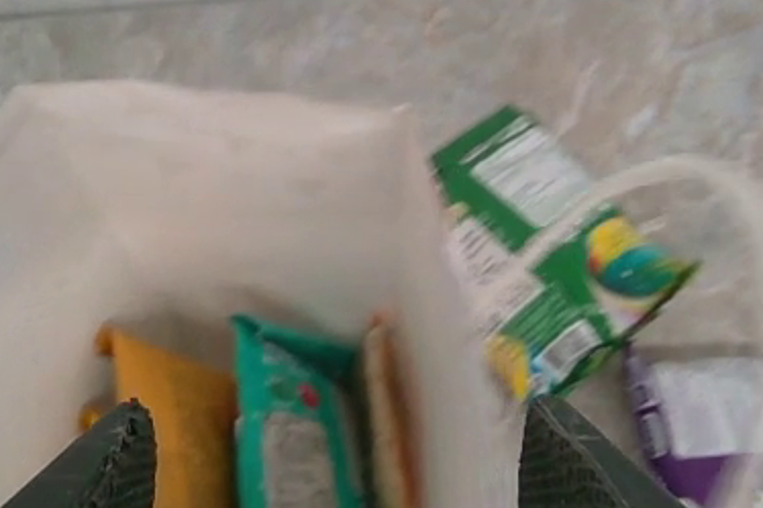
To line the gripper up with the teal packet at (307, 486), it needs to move 0.9 cm to the left.
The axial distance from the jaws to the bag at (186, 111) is 14.2 cm.
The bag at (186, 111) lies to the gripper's left.
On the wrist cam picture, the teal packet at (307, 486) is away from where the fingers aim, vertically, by 16.8 cm down.
